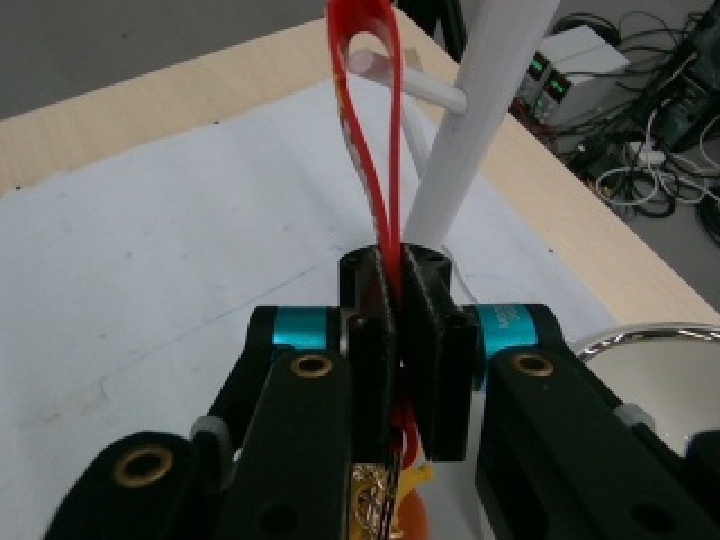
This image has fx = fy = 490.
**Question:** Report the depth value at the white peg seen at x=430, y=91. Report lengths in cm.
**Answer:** Roughly 15 cm.

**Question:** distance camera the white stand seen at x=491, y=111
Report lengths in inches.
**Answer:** 6 in.

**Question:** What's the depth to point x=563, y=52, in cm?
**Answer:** About 122 cm from the camera.

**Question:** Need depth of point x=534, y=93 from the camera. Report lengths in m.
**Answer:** Its depth is about 1.27 m.

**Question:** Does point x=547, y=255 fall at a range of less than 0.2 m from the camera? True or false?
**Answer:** false

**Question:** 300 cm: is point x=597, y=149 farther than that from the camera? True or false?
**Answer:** false

